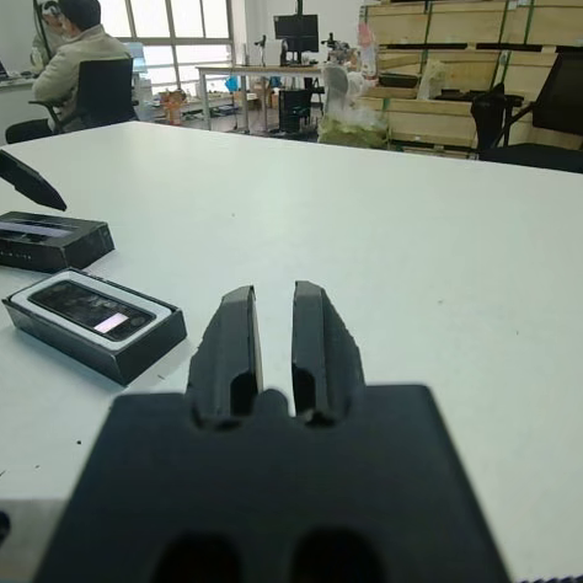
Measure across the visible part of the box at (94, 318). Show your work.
True size ≈ 5.5 cm
Endpoints: (73, 358), (114, 282)
Apparent size = √((114 − 73)² + (358 − 282)²) = 86 px
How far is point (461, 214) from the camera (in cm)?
38.5
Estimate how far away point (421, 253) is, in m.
0.315
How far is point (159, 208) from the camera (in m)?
0.424
